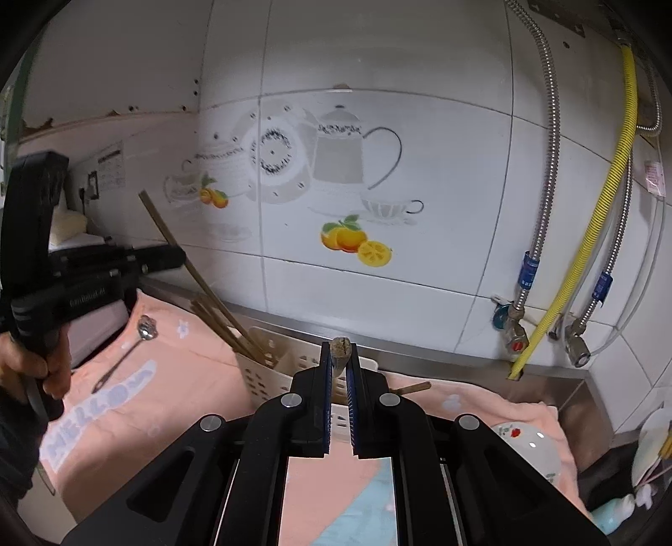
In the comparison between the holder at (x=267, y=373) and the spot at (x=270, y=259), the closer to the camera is the holder at (x=267, y=373).
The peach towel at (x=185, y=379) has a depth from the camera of 428 mm.
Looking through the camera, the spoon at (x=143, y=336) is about 501 mm away.
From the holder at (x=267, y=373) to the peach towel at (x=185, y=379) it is 250 mm.
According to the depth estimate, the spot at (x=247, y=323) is 444 mm from the camera.
